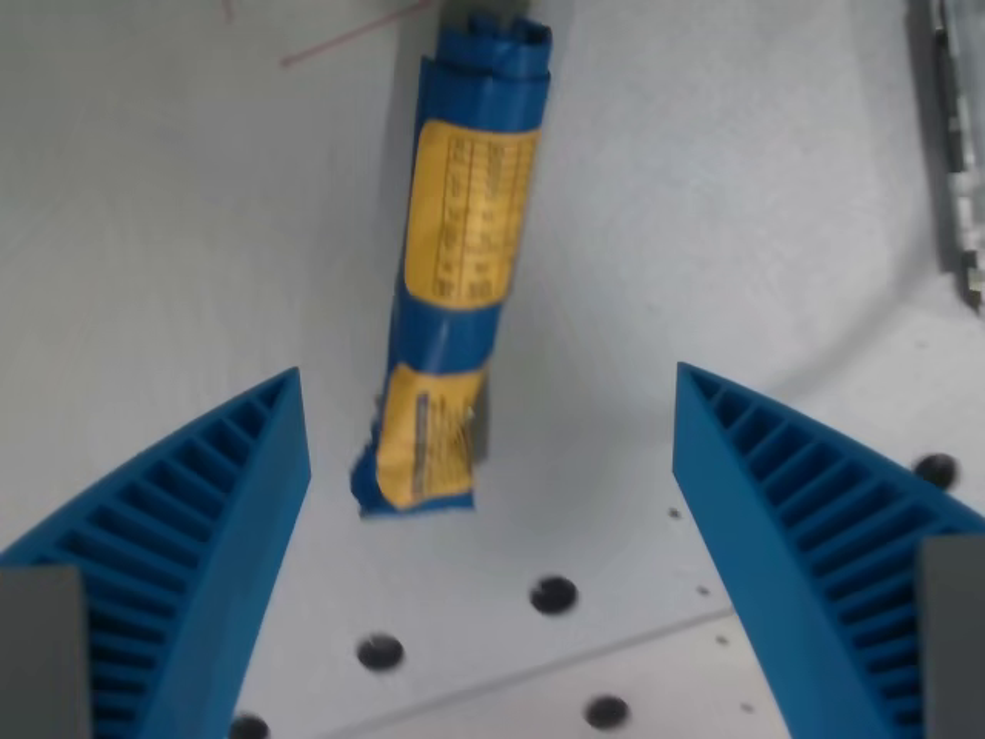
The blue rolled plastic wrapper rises 3.7 cm from the table.
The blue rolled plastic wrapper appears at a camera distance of 23.4 cm.
